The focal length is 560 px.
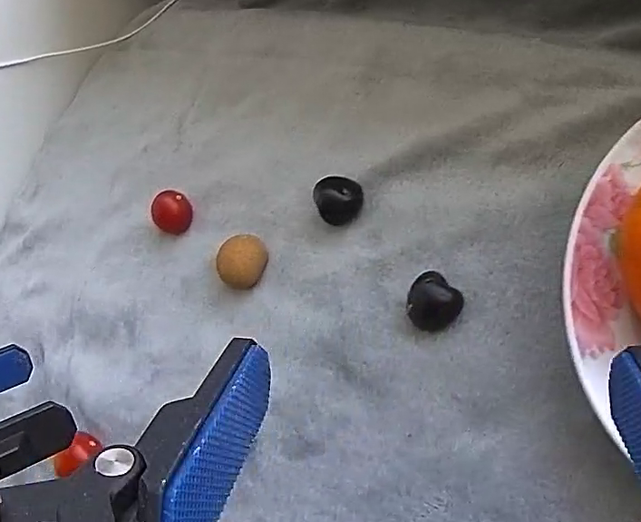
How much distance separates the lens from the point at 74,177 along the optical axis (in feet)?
1.333

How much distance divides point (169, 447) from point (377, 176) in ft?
0.695

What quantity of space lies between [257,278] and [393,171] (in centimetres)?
8.8

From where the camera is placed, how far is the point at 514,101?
0.835ft

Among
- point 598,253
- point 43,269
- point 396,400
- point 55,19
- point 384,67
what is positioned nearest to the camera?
point 598,253

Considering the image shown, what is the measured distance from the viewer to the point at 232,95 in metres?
0.352

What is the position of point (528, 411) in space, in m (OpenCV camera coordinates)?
(0.079, 0.061, 0.204)

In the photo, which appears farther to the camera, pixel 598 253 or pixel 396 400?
pixel 396 400

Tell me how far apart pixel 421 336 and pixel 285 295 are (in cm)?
7.5

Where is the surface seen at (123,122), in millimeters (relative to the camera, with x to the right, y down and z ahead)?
(-153, -100, 400)

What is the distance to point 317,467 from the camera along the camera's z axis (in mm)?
237

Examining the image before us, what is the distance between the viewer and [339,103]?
0.307 meters

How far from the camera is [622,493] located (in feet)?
0.573

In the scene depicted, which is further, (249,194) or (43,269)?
(43,269)

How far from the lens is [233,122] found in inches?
13.44

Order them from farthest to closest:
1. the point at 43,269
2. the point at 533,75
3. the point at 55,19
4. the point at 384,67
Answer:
the point at 55,19
the point at 43,269
the point at 384,67
the point at 533,75

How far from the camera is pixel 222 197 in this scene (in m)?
0.322

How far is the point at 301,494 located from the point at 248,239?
0.127 m

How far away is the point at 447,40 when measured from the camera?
11.36 inches

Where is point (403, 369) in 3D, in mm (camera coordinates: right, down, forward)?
(34, 47, 236)

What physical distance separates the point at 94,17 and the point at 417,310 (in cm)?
40.8

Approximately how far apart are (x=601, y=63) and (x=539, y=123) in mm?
49

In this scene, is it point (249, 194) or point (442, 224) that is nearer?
point (442, 224)
